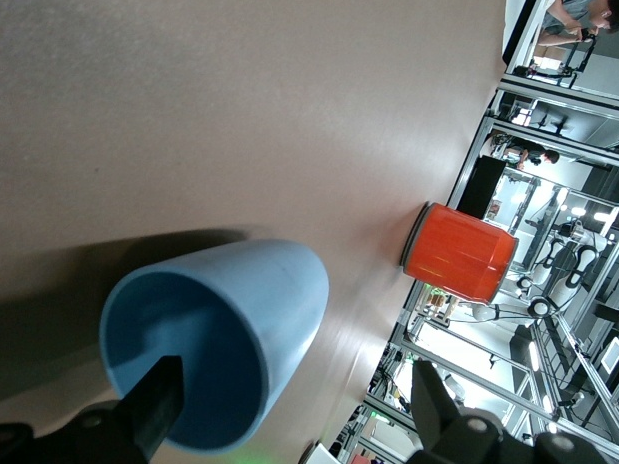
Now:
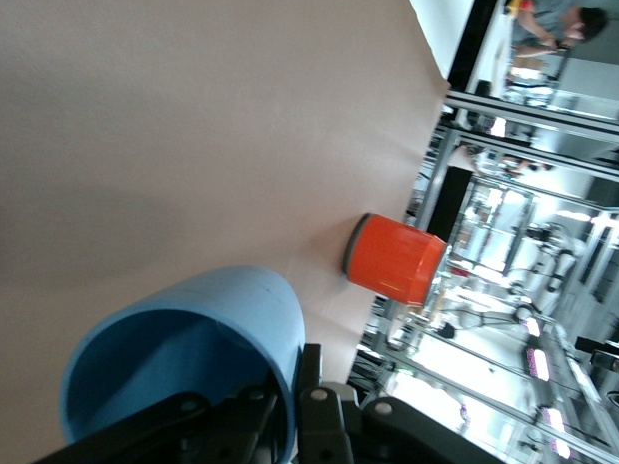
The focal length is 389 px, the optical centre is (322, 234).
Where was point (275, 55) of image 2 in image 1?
[422, 8]
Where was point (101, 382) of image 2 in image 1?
moved
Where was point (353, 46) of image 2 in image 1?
[466, 10]
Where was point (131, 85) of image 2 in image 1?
[320, 22]
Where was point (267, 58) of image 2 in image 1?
[416, 11]
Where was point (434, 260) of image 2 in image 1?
[506, 256]
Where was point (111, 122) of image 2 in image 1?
[294, 71]
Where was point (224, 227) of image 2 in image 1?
[342, 214]
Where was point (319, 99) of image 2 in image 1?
[433, 69]
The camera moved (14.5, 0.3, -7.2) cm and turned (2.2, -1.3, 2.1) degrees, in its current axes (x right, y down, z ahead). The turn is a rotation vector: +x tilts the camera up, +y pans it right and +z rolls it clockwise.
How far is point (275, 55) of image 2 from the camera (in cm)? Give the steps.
Match in image 1: (422, 8)
Lens distortion: small
Corrected for the turn = (422, 8) rotated by (-2.2, 1.3, -2.1) degrees = (421, 23)
Disparity in x = 421 - 275 = 146 px
Pixels from centre = 421 - 322 = 99 px
Depth = (focal length * move right - pixels from centre * move ahead) / disparity = (389 * 14.5 - 99 * (-7.2)) / 146 = (5640.5 - (-712.8)) / 146 = 6353.3 / 146 = 43.5 cm
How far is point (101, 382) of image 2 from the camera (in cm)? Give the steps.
Match in image 1: it moved, so can't triangulate
Depth by eye ≈ 14.8 cm
